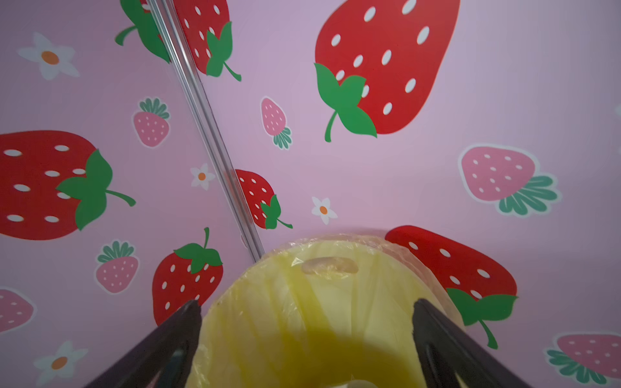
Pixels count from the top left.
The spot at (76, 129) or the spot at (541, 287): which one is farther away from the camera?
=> the spot at (76, 129)
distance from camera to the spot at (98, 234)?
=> 0.409 metres
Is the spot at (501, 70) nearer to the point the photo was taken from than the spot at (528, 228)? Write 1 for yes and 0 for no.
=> 1
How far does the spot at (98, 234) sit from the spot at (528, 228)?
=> 0.671 metres
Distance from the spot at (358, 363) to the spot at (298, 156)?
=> 0.365 metres
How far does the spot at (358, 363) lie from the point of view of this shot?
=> 0.380 metres
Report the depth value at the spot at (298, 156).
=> 0.430 metres
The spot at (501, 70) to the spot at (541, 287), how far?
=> 0.252 metres
